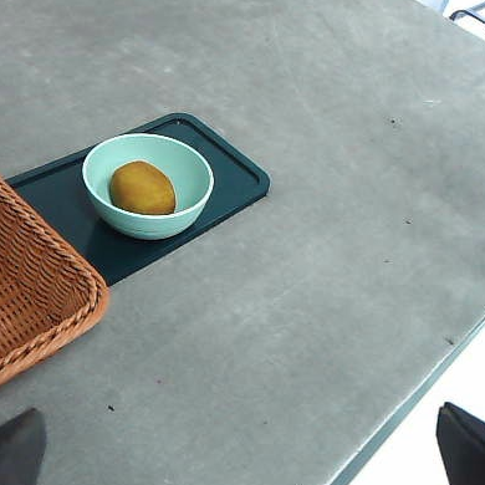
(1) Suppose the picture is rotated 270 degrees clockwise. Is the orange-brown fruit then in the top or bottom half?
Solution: bottom
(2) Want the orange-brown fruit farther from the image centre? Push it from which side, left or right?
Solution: right
